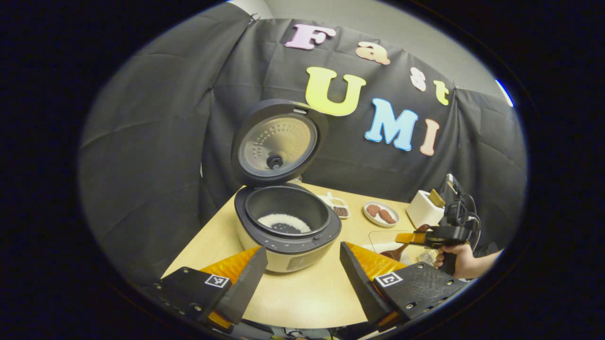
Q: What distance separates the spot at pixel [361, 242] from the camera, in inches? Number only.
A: 19.3
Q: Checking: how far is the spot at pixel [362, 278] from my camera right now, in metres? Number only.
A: 0.071
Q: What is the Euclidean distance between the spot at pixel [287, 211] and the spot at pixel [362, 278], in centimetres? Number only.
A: 41.2
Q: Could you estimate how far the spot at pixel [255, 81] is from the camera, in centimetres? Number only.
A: 65.7
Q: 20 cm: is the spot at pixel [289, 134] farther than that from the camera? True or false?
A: True.
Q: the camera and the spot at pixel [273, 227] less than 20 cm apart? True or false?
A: False.
